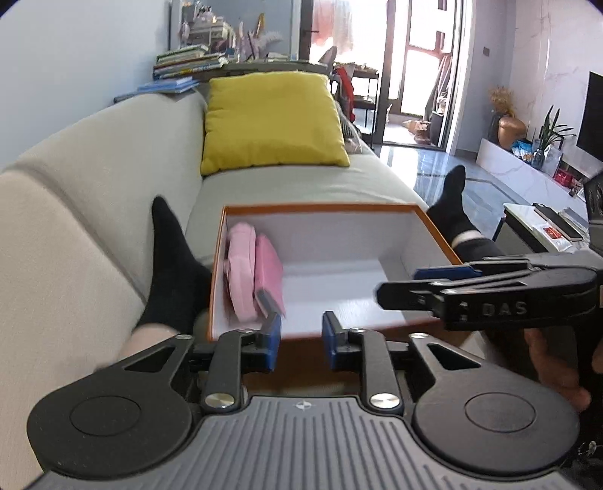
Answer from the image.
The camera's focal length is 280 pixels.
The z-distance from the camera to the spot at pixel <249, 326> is 0.329 m.
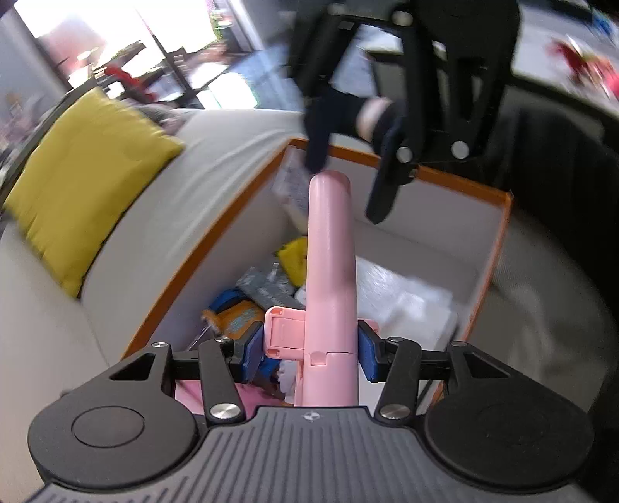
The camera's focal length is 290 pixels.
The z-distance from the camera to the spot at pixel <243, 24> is 2.083 m.
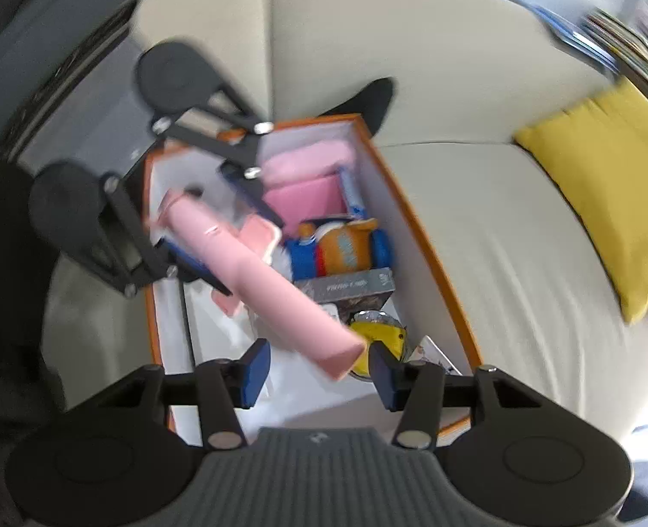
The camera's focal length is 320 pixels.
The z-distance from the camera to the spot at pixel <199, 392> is 0.076 m.
